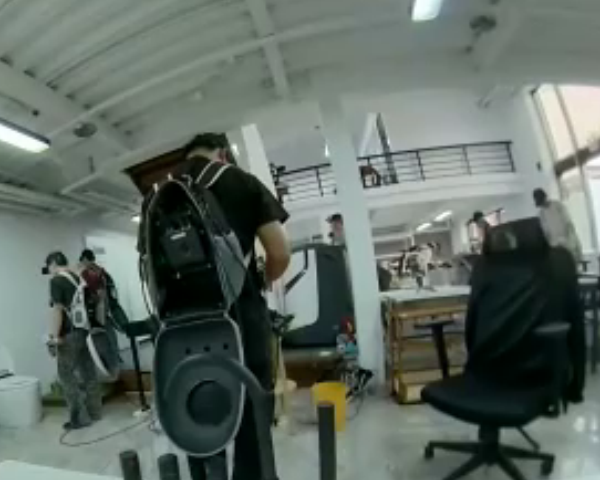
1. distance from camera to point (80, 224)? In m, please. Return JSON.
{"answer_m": 4.15}
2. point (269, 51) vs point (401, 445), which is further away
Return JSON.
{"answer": "point (269, 51)"}
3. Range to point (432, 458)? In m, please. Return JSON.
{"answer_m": 1.55}
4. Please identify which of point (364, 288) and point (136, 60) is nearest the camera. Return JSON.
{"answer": "point (136, 60)"}
